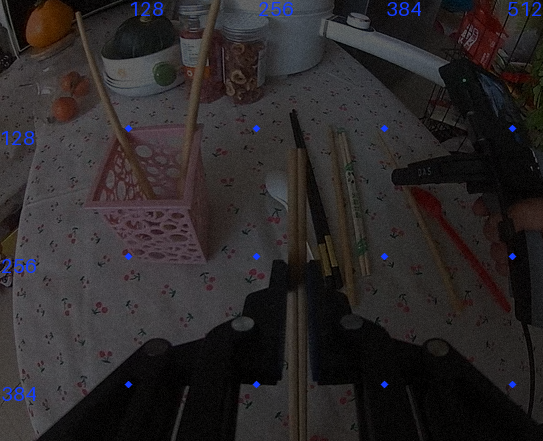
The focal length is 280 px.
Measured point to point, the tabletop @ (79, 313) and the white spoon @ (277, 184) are 23.7 centimetres apart.
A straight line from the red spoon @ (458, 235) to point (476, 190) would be 13.3 centimetres long.
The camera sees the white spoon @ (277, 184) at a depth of 27.9 centimetres.
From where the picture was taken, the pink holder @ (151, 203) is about 16.0 centimetres away.
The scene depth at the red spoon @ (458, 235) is 26.6 centimetres.
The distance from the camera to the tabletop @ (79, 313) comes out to 20.8 centimetres.
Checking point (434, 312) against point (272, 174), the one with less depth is point (434, 312).
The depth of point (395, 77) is 92.9 centimetres.
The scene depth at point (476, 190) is 15.8 centimetres.
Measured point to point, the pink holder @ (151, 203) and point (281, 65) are 31.6 centimetres apart.
